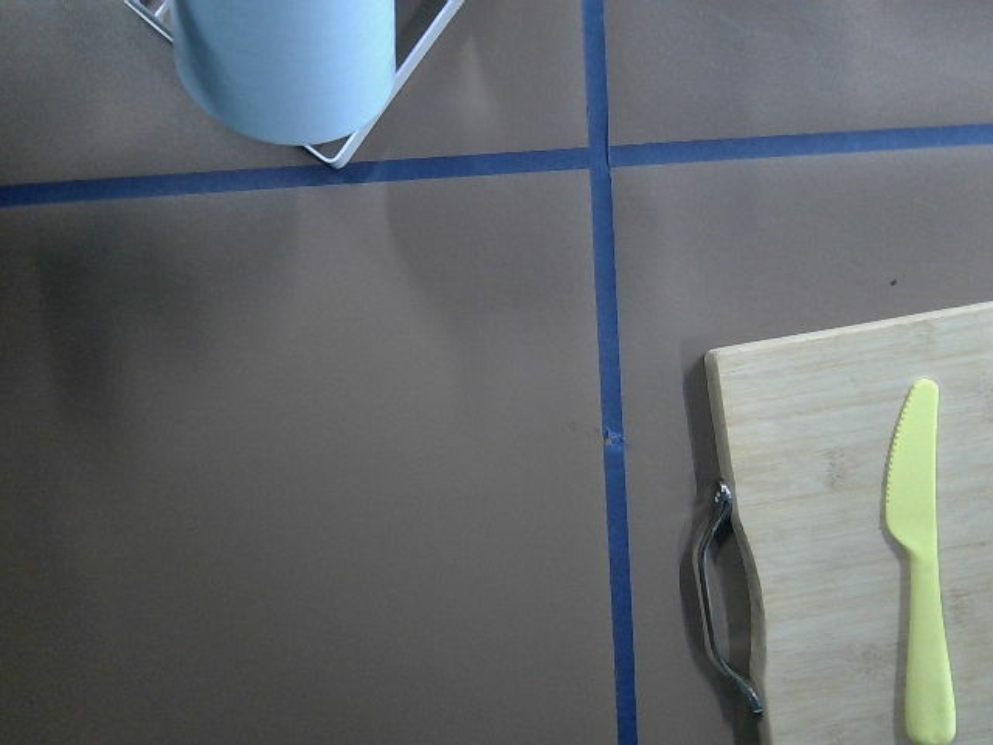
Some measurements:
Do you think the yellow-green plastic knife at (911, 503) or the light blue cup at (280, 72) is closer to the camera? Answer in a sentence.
Out of the yellow-green plastic knife at (911, 503) and the light blue cup at (280, 72), closest to the camera is the light blue cup.
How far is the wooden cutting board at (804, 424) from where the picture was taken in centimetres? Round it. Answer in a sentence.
Along the camera's viewing axis, the wooden cutting board at (804, 424) is 33 centimeters out.
